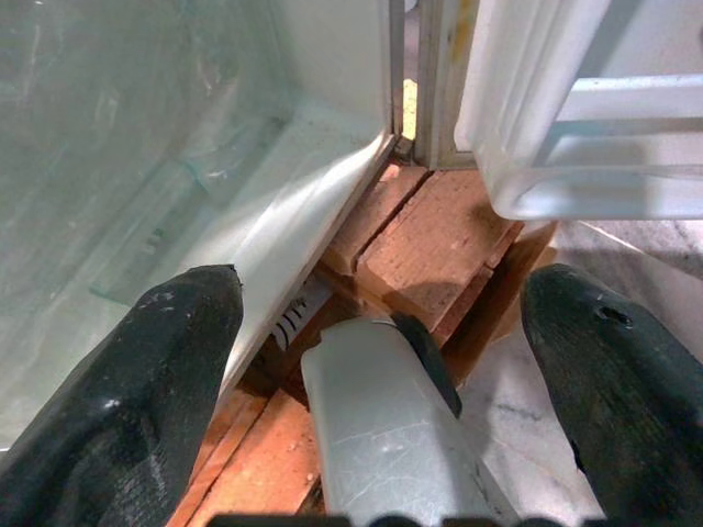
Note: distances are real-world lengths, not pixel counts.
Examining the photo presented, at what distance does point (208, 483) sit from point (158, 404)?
0.46m

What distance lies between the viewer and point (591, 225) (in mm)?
650

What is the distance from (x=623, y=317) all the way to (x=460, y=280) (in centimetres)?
34.2

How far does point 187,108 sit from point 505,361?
48.4 centimetres

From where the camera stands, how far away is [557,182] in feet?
1.07

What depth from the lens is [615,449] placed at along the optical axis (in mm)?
70

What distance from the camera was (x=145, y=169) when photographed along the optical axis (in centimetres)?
30.5

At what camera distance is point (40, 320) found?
0.951ft

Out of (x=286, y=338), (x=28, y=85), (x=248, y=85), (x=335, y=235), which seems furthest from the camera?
(x=286, y=338)

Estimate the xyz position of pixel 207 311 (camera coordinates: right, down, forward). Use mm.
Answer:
(-27, 8, 79)

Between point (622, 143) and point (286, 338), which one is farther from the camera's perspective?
point (286, 338)

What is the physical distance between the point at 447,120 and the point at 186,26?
0.20 m

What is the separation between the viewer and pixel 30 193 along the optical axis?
24.2 cm

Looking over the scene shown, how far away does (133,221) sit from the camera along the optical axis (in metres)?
0.32

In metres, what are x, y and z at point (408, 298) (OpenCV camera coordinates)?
(0.047, 0.030, 0.407)

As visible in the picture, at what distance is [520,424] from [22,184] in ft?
1.84

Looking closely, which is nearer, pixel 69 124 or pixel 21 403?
pixel 69 124

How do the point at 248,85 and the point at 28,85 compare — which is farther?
the point at 248,85

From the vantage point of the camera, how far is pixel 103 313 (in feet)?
1.07

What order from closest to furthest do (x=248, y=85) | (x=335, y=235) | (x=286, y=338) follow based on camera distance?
1. (x=248, y=85)
2. (x=335, y=235)
3. (x=286, y=338)

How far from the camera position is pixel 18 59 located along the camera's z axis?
0.646 feet

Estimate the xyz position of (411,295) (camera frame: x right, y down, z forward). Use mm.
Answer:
(50, 28, 407)

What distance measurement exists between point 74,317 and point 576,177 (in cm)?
37.0
